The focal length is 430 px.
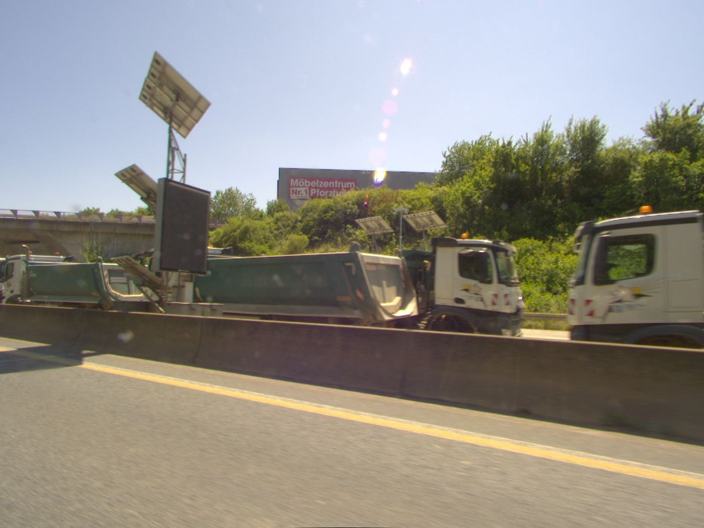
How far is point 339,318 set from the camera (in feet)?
34.9

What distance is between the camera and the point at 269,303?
11.6 meters

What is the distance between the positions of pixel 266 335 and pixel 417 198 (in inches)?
1407

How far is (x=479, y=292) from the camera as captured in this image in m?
11.4

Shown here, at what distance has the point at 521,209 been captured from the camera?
3410cm

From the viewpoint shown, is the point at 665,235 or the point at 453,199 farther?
the point at 453,199

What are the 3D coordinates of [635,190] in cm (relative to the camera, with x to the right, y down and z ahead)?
(1892, -474, 2940)

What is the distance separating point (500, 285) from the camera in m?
11.1

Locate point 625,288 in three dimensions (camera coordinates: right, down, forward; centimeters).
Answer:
(474, 42, 758)

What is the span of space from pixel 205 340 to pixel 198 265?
3.32m

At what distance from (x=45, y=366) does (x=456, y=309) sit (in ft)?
29.8

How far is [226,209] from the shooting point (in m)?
67.5

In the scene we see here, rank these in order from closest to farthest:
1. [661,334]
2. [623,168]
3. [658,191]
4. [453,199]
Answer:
[661,334]
[658,191]
[623,168]
[453,199]

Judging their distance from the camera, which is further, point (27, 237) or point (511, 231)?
point (27, 237)

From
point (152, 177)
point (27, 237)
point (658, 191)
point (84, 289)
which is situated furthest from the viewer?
point (27, 237)

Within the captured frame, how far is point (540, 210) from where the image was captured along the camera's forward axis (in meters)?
32.1

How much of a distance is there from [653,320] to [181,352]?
26.7 ft

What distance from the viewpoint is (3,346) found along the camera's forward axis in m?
9.22

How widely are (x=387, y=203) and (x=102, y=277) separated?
2899 cm

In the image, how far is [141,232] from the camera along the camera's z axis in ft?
171

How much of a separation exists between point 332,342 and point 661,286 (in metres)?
5.43

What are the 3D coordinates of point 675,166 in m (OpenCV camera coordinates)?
(21.01, -6.04, 28.69)

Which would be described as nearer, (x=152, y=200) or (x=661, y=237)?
(x=661, y=237)
